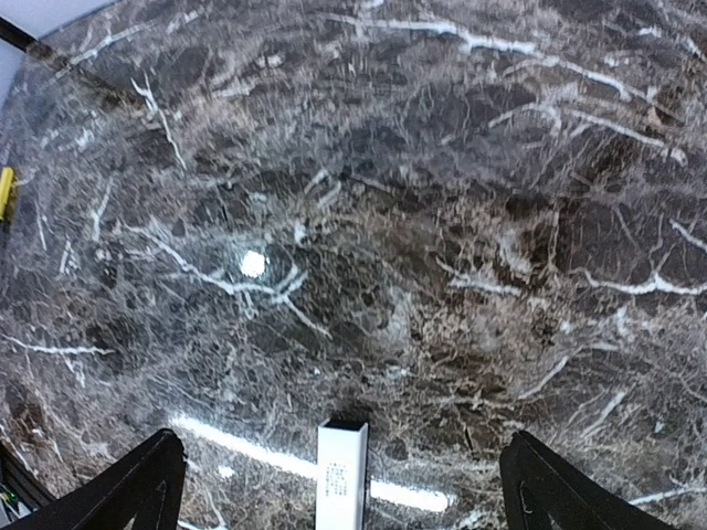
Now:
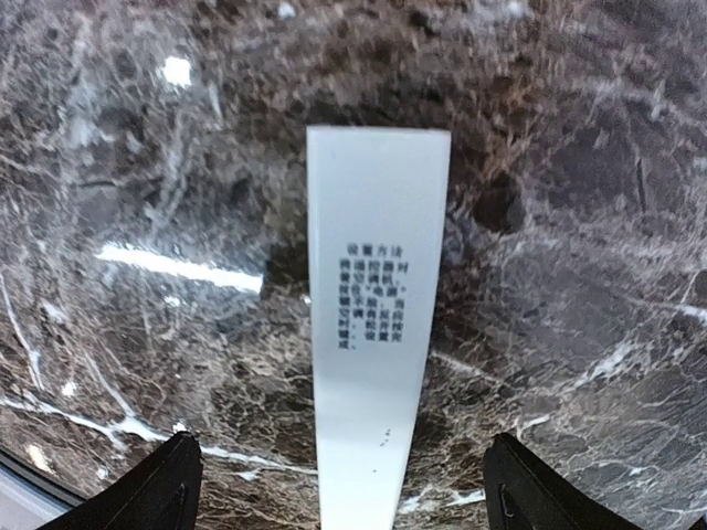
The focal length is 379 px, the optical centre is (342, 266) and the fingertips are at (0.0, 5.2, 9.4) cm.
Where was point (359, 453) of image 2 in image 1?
out of view
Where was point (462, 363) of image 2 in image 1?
[386, 514]
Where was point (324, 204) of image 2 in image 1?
[322, 452]
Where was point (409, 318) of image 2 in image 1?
[348, 488]
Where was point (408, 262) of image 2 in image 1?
[347, 469]
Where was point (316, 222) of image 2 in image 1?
[319, 455]
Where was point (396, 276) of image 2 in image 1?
[343, 473]
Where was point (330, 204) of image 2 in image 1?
[324, 452]
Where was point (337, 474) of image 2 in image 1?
out of view
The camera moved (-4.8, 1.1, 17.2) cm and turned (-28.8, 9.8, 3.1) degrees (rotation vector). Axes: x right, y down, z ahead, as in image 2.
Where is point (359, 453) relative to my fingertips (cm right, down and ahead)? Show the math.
Match in image 1: out of view, so can't triangulate
Estimated depth ~ 10.5 cm
Right of the camera ~ 0.5 cm
Down from the camera ~ 5.6 cm
Offset = (right, down, depth) - fingertips = (0.5, 5.6, 10.5) - (0.0, 5.2, 9.4) = (0.5, 0.4, 1.1) cm
If I closed now, would that point be between the fingertips? maybe
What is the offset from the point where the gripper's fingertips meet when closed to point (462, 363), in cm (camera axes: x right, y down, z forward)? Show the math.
Match in image 1: (386, 514)
Lens distortion: too large to triangulate
Estimated depth ~ 11.9 cm
Right of the camera ~ 4.0 cm
Down from the camera ~ 3.2 cm
Offset = (right, down, depth) - fingertips = (4.0, 3.2, 11.9) - (0.0, 5.2, 9.4) = (4.0, -2.0, 2.5) cm
If I closed now, would that point be between the fingertips? no
